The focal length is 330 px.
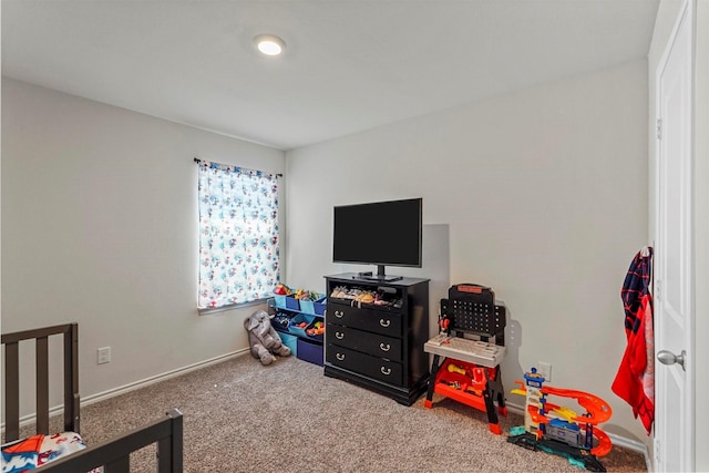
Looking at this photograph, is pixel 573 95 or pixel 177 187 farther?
pixel 177 187

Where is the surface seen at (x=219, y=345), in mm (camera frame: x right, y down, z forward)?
(-1412, 1139, 3484)

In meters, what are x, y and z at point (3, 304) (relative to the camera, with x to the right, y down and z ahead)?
(-2.36, 0.46, 2.24)

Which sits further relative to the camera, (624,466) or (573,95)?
(573,95)

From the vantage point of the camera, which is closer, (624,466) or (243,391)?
(624,466)

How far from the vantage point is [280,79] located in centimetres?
231

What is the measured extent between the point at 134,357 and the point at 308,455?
187cm

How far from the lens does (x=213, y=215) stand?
11.2 feet

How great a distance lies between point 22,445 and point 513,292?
286 cm

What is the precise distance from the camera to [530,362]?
7.96ft

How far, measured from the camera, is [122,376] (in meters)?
2.79

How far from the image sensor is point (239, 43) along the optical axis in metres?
1.89

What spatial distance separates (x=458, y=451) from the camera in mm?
2004

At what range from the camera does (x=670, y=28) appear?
1.32m

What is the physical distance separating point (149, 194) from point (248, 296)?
1448 mm

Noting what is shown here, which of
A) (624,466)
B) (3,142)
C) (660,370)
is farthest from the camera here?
(3,142)

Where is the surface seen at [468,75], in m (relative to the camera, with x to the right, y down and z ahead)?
(0.77, -1.10, 2.27)

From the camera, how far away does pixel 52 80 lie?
231cm

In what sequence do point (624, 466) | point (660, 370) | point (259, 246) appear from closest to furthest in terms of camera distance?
point (660, 370) < point (624, 466) < point (259, 246)

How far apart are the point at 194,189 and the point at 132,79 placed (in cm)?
117

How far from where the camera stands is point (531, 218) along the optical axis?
7.97 feet

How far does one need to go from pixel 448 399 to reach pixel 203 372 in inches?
89.5

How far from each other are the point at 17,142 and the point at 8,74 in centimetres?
44
